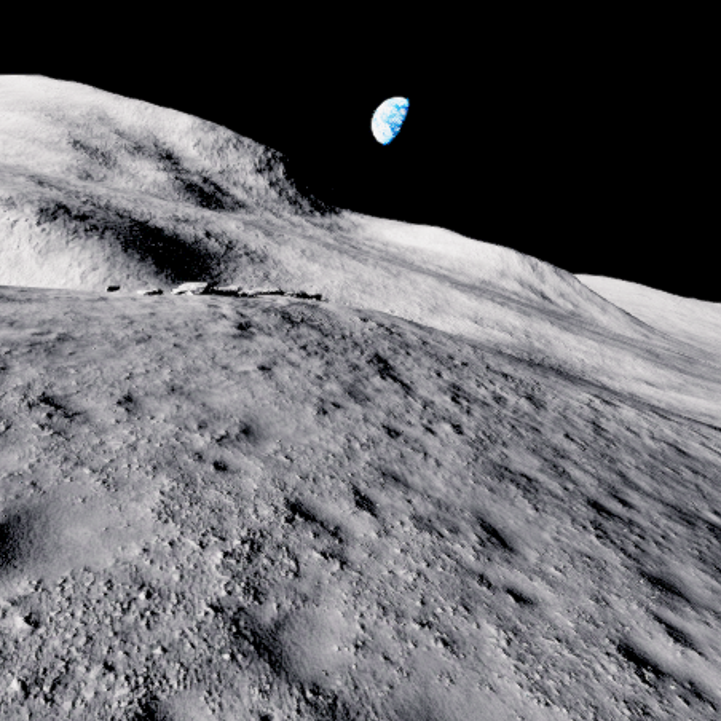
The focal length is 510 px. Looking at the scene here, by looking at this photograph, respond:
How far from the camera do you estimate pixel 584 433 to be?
14.3 m

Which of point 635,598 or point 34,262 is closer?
point 635,598

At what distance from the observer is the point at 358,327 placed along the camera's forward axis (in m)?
21.7

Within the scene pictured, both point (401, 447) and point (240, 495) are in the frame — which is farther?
point (401, 447)

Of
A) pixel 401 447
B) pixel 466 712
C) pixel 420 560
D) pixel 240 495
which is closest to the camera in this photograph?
pixel 466 712

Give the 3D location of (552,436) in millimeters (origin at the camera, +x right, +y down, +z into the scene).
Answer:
(5048, 2004, 13056)

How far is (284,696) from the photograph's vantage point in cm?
380

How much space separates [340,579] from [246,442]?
3228mm

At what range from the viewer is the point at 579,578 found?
651cm

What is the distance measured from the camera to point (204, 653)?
4006mm

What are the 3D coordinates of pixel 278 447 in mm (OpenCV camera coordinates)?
(-1274, 1384, 8050)

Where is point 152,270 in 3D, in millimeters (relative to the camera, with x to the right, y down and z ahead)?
(-30988, -13309, 78646)

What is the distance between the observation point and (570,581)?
20.9ft

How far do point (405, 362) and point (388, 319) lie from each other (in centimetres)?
1055

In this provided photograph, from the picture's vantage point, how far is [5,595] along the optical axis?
13.4 feet

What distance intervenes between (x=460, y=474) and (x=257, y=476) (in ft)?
12.3

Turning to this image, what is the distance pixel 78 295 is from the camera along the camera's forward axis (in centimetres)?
1531

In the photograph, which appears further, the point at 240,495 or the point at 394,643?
the point at 240,495

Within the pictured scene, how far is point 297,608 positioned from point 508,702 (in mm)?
2019

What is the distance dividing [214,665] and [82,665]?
2.99 ft

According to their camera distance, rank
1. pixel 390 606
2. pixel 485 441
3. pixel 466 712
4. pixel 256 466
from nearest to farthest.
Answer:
pixel 466 712 < pixel 390 606 < pixel 256 466 < pixel 485 441

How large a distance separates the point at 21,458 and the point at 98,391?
2.47 metres

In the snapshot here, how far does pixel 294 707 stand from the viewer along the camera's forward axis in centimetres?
372
